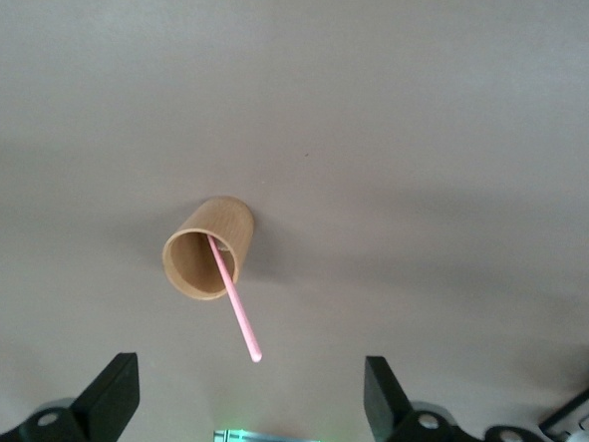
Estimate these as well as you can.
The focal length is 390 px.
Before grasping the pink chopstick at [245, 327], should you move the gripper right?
no
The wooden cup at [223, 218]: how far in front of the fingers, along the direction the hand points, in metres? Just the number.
0.276
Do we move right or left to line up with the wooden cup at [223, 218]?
left
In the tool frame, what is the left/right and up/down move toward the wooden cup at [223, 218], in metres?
0.050 to the left; 0.035 up
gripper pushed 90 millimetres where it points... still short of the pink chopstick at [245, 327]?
yes
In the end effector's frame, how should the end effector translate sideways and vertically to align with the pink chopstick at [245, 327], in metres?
0.020 to the left; 0.058 down
